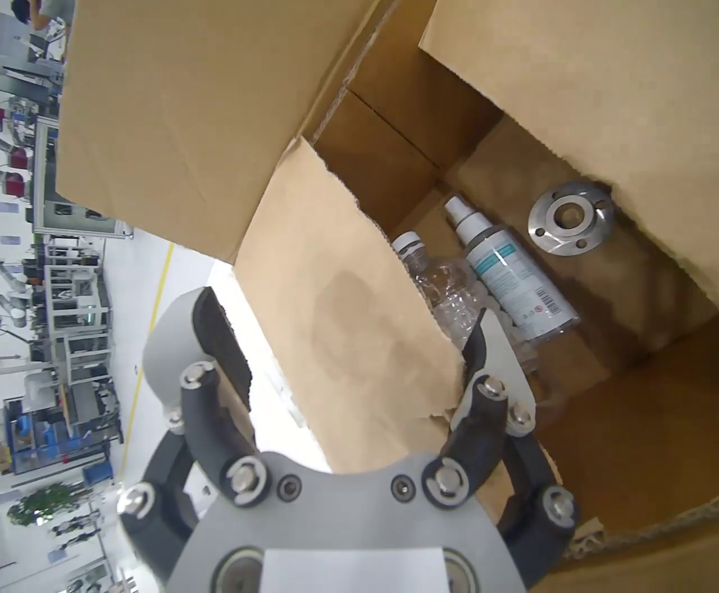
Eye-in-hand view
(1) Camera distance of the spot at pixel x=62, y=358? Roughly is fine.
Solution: About 346cm.
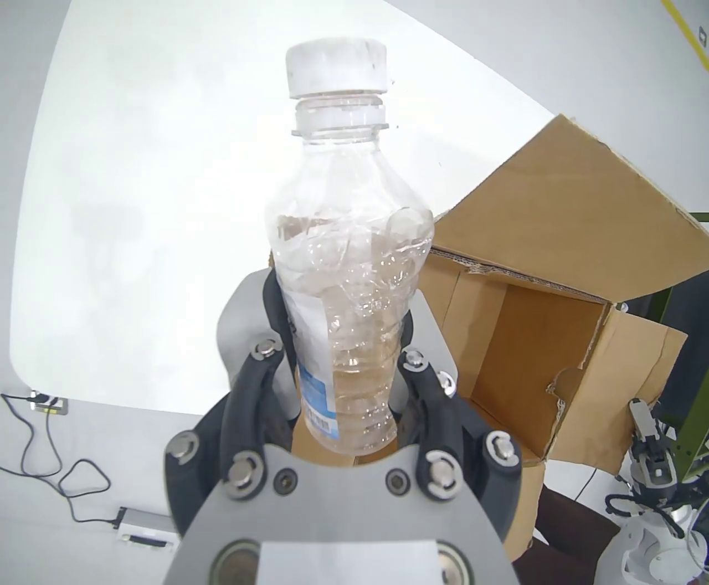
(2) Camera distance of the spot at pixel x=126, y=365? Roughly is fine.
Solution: About 32cm.
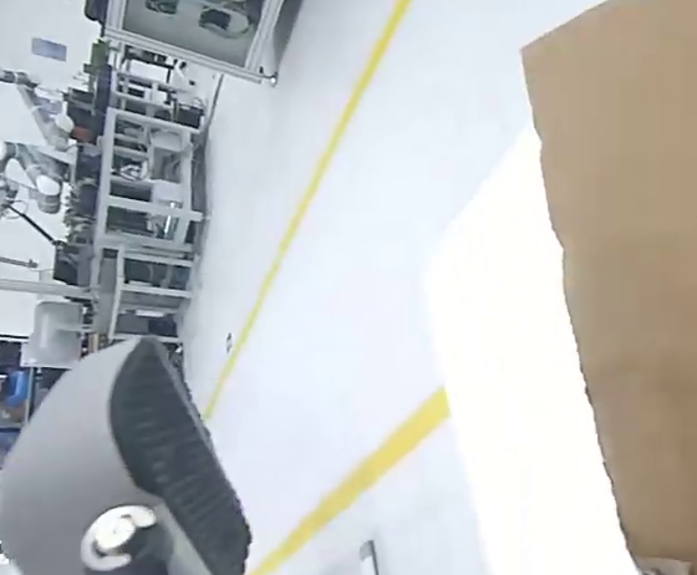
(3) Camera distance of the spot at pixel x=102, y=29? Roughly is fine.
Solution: About 342cm.
